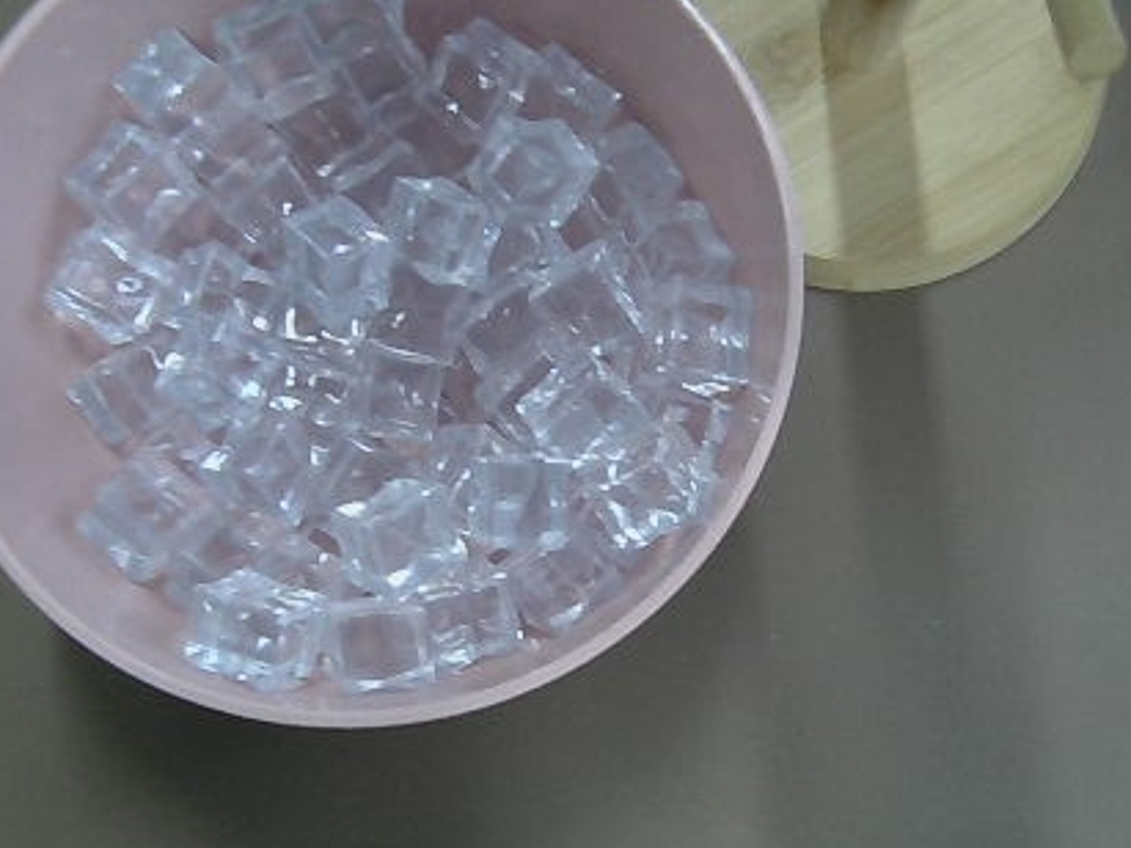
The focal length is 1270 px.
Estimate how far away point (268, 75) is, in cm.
33.2
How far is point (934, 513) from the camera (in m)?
0.382
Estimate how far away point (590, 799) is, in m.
0.372
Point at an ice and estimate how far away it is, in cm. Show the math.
Pixel: (254, 626)
Opposite edges: (191, 607), (319, 652)
Size in the image = √((319 − 191)² + (652 − 607)²) = 136 px
Physical size ≈ 3.1 cm
Distance = focal length × physical size ÷ size in the image = 1270 × 3.1 ÷ 136 = 28.9 cm
